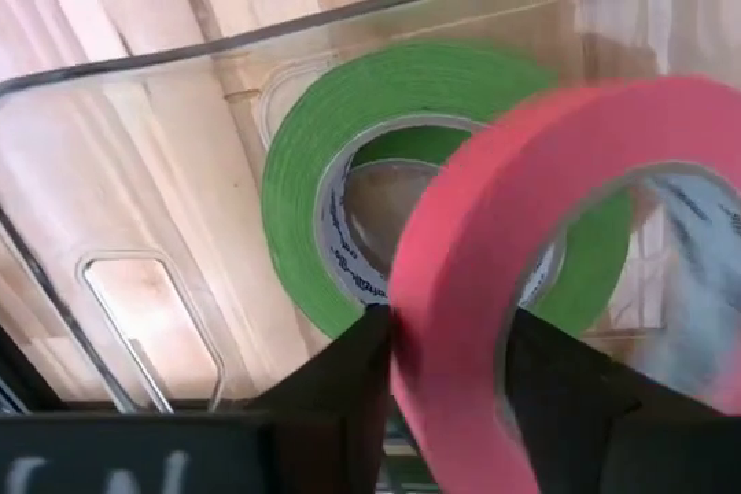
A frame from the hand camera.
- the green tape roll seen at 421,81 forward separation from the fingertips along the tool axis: 3.9 cm
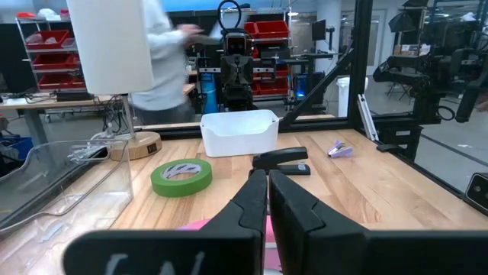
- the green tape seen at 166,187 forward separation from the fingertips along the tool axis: 29.7 cm
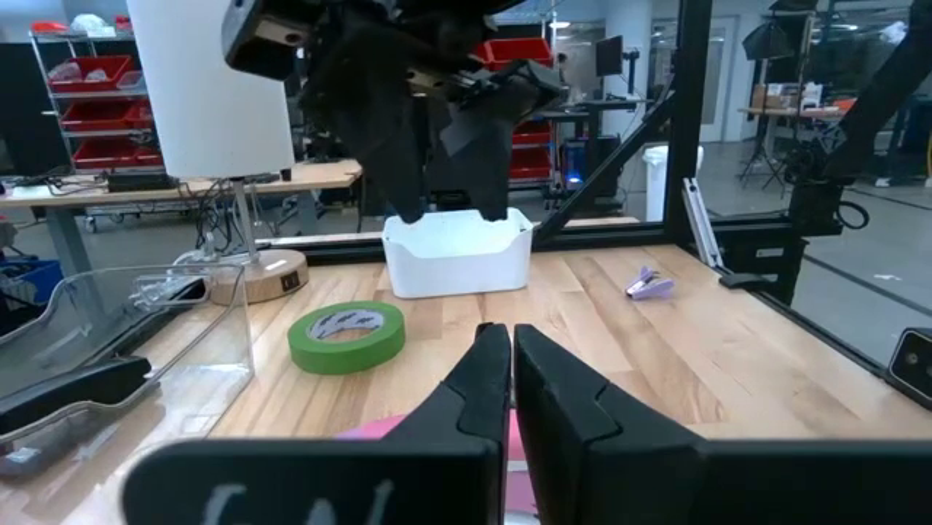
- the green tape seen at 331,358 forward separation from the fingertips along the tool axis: 29.6 cm
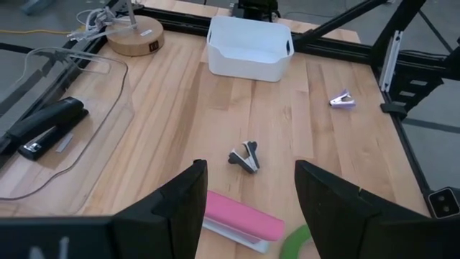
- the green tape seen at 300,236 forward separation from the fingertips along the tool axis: 16.8 cm
